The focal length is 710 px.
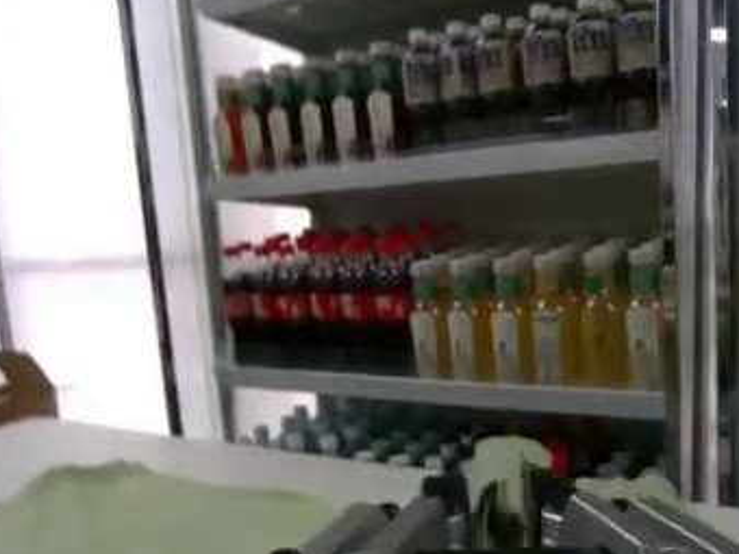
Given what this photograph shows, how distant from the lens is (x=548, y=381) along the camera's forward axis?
3.433ft

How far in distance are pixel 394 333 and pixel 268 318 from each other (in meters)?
0.273

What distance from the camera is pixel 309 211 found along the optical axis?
1.860 metres

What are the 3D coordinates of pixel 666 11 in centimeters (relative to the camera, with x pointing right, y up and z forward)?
(34.5, 30.9, 80.3)

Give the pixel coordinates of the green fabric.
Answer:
(500, 470)

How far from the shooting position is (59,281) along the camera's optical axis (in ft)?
9.198

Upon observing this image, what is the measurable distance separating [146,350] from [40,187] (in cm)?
74.2

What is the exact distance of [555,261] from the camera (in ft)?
3.442

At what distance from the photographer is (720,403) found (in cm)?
81.5

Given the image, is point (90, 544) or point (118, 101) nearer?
point (90, 544)

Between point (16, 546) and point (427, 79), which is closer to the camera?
point (16, 546)

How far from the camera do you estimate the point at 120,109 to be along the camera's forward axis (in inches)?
97.99

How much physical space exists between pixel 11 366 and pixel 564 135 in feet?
8.213

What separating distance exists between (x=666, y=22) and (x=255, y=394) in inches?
69.39

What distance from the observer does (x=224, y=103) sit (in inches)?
56.23

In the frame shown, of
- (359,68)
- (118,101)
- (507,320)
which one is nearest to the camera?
(507,320)

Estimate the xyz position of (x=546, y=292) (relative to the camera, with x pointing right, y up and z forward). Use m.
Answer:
(0.268, -0.023, 1.047)

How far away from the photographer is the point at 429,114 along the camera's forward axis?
1.177m
